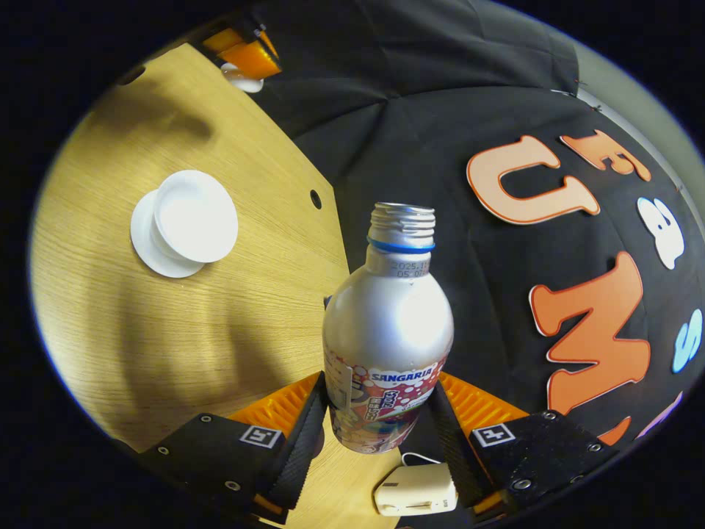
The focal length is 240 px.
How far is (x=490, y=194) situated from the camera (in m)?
0.481

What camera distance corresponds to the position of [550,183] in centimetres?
40.5

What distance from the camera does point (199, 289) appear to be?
0.222 metres

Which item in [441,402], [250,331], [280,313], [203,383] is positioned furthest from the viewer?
[280,313]

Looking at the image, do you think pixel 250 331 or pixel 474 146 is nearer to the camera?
pixel 250 331

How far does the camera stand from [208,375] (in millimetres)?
182

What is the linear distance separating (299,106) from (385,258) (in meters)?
0.757

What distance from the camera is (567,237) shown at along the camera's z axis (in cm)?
36.4

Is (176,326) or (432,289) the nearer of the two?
(432,289)

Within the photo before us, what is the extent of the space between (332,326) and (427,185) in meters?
0.583

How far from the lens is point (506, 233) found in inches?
17.55

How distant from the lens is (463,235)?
1.631 feet

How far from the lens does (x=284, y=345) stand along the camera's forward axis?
0.311m

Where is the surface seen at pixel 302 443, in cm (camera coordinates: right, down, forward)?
(-2.3, 8.2, 6.8)

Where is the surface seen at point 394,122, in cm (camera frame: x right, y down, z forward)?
(12.4, -52.9, 63.3)

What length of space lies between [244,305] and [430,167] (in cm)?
58.8

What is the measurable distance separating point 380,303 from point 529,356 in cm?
47.6

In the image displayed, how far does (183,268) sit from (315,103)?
0.688 metres

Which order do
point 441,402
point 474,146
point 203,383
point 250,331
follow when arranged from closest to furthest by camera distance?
point 441,402 < point 203,383 < point 250,331 < point 474,146

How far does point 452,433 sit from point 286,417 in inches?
2.93

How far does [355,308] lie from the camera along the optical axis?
0.090 meters

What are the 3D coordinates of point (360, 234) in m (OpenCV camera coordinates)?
(0.022, -0.094, 0.636)
